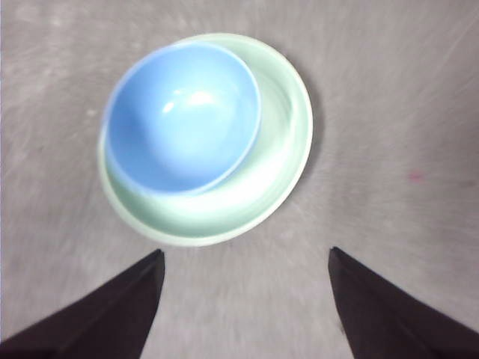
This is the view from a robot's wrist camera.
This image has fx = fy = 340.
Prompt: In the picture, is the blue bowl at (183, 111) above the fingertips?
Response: Yes.

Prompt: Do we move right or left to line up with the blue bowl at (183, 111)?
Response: Left.

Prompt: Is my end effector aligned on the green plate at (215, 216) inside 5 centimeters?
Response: No.

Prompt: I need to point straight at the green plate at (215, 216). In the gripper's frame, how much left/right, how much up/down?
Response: Left: 2.8 centimeters, then down: 6.9 centimeters.

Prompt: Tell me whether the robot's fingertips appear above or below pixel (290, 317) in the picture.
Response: Above.

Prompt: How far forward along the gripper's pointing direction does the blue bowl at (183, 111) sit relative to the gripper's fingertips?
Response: 24.1 centimeters.

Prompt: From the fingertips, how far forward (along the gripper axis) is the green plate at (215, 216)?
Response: 16.6 centimeters.

